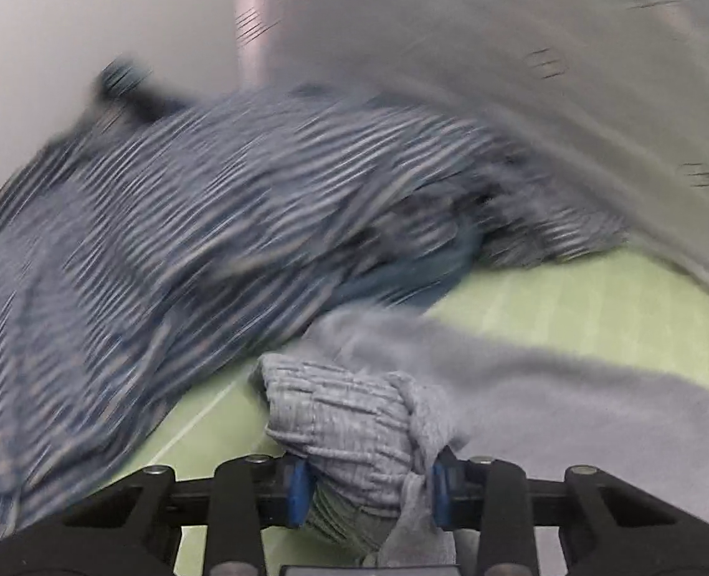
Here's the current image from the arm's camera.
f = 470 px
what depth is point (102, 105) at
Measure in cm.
39.2
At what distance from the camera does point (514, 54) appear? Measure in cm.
40.9
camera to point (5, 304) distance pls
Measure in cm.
23.4
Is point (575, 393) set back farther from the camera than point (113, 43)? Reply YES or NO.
NO
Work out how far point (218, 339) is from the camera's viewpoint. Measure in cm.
25.5
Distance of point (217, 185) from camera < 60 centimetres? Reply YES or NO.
YES
